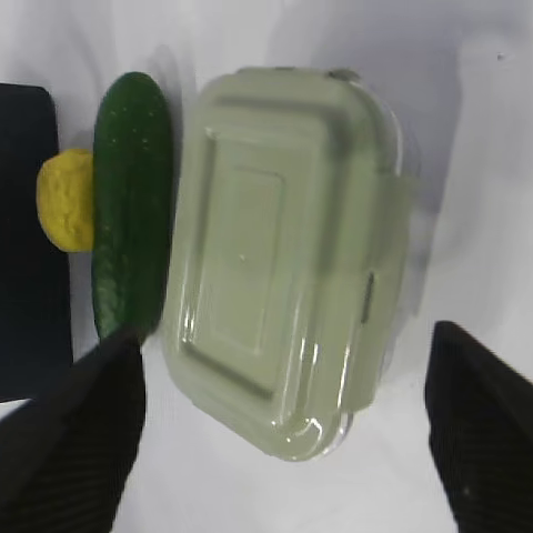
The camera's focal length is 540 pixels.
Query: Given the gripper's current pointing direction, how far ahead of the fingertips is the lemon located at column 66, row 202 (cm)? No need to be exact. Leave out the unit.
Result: 23
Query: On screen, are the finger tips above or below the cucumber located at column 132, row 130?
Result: below
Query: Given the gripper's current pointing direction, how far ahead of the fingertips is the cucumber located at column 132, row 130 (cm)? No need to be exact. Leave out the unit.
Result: 21
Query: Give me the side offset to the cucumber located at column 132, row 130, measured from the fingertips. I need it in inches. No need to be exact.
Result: 3 left
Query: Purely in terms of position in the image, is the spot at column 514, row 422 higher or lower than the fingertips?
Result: lower
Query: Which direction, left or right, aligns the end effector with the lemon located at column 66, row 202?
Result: left
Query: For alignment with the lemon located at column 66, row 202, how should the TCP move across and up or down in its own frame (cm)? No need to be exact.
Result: 13 left / 5 down
